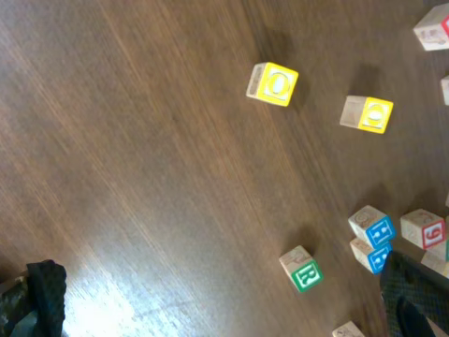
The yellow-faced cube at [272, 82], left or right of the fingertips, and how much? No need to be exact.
Something like 5 centimetres right.
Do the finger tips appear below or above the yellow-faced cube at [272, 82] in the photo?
In the photo, the finger tips are below the yellow-faced cube at [272, 82].
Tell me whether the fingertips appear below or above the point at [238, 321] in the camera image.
The fingertips appear above the point at [238, 321] in the camera image.
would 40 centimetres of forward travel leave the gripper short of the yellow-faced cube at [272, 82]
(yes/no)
no
